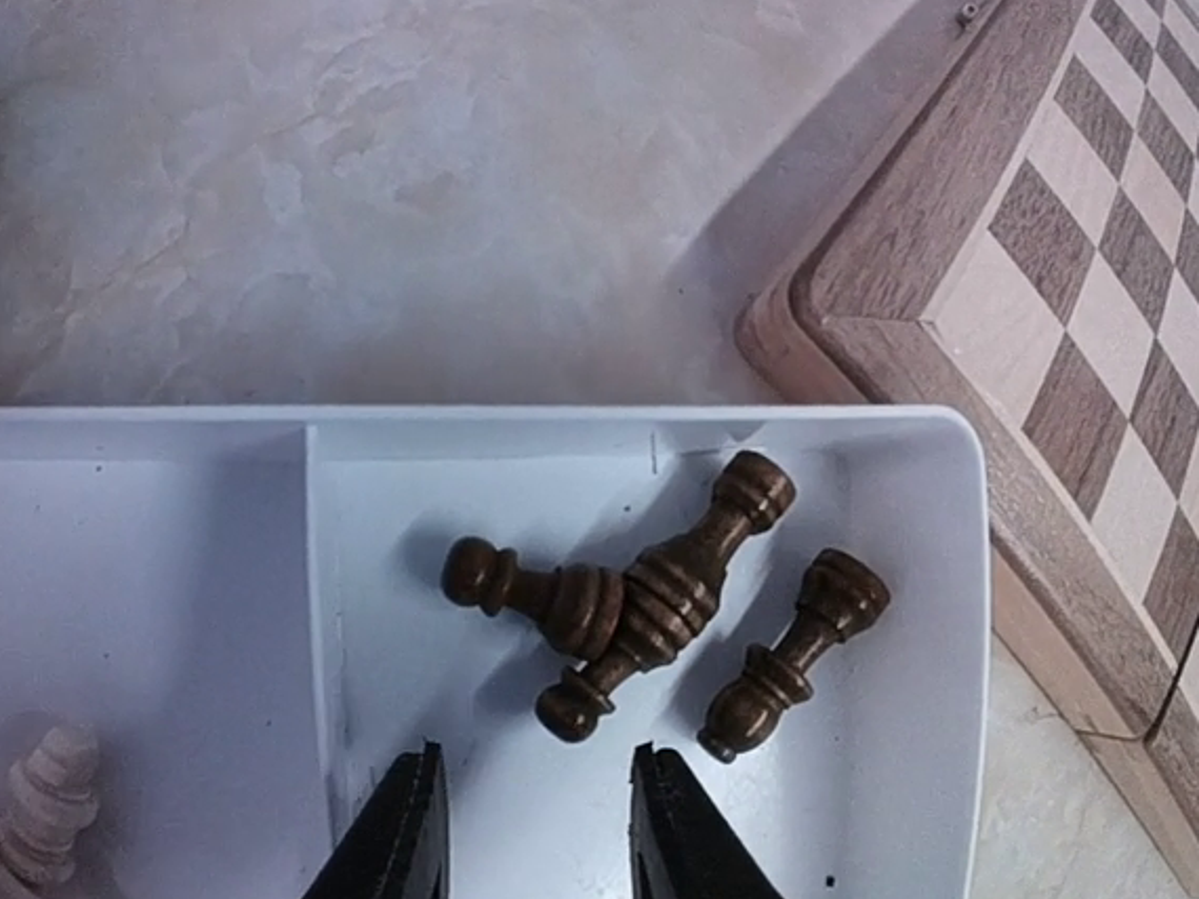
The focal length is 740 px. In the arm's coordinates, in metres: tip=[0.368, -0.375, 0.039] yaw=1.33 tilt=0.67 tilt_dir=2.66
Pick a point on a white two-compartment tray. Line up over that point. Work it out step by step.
White two-compartment tray: pixel (205, 582)
Spot straight below the gripper: (507, 739)
Gap right in the image ≈ -0.051 m
Gap up in the image ≈ 0.027 m
Image right, in the arm's axes = (cos(yaw), sin(yaw)) = (cos(1.33), sin(1.33)) = (0.238, 0.971)
Image up, in the arm's axes = (-sin(yaw), cos(yaw)) = (-0.971, 0.238)
Move = gap right × image right + gap up × image up = -0.051 × (0.238, 0.971) + 0.027 × (-0.971, 0.238) = (-0.038, -0.043) m
Target = tip + move = (0.368, -0.375) + (-0.038, -0.043) = (0.330, -0.418) m
Length of the move = √((-0.038)² + (-0.043)²) = 0.057 m
Lined up already (within 0.02 m)? 0.057 ≥ 0.02, so no
